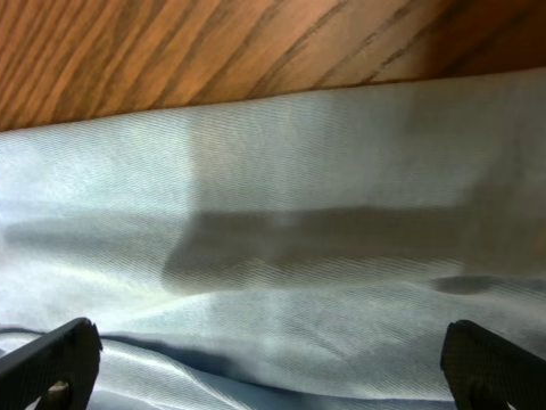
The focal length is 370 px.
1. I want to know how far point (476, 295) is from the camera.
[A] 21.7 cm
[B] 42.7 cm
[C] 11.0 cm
[C]
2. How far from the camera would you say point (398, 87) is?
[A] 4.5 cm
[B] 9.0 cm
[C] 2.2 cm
[B]
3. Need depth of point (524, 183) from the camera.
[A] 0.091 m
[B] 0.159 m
[A]
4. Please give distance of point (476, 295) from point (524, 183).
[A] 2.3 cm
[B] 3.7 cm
[B]
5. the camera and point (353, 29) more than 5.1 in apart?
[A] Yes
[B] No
[B]
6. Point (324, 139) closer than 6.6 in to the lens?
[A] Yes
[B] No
[A]
